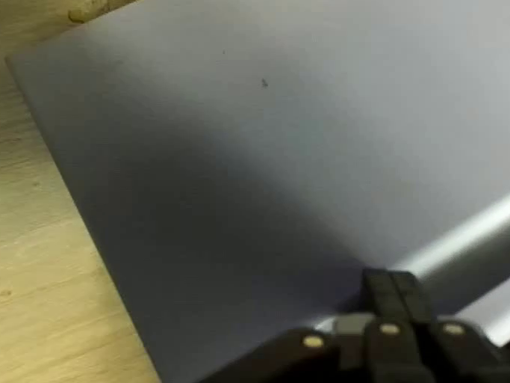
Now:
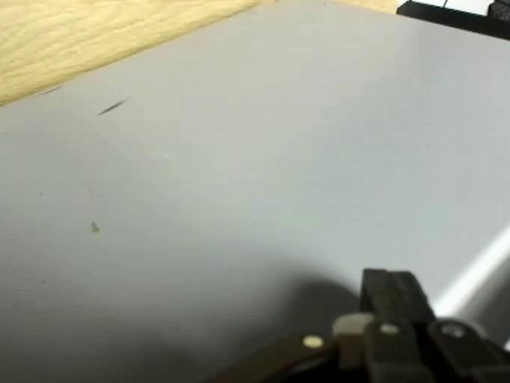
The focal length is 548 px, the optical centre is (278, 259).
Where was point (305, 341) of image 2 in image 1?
on the gripper
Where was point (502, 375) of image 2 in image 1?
on the gripper
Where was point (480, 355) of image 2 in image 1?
on the gripper
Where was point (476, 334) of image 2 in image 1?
on the gripper
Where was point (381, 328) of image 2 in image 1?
on the gripper
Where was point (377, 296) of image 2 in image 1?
on the gripper
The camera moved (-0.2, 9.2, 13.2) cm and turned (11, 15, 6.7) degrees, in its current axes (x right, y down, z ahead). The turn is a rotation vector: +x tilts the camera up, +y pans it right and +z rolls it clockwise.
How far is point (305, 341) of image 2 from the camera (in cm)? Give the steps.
Same point in image 1: it moves with the camera, so can't triangulate
Depth ≈ 12.4 cm
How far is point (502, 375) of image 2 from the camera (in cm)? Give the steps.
Same point in image 1: it moves with the camera, so can't triangulate
Depth ≈ 10.4 cm
